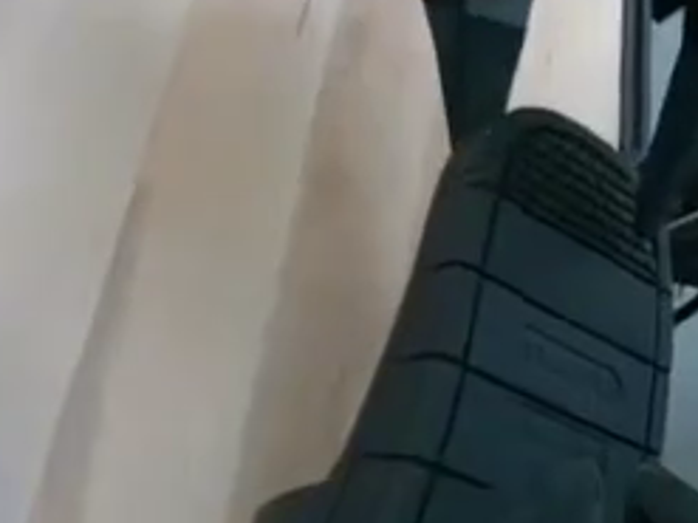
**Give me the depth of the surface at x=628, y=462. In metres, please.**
0.228 metres.

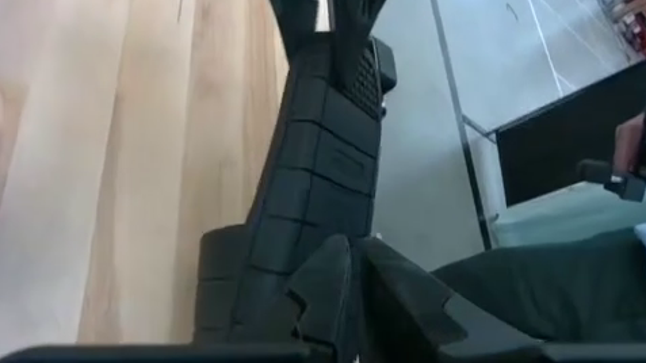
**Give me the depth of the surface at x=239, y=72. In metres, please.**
0.354 metres.

